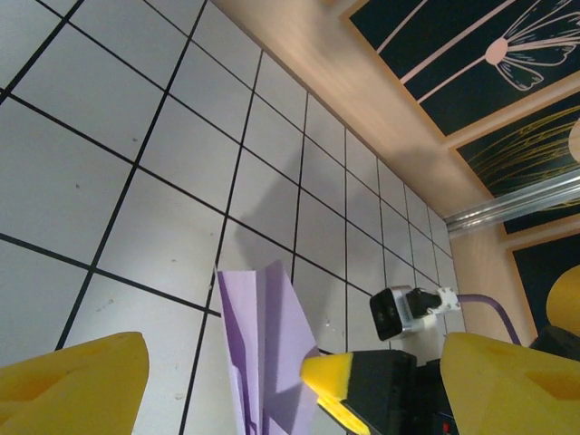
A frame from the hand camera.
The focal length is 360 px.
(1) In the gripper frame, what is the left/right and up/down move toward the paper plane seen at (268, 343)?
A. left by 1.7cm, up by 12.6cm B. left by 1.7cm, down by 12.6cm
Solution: B.
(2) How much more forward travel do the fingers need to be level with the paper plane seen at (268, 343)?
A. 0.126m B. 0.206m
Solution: A.
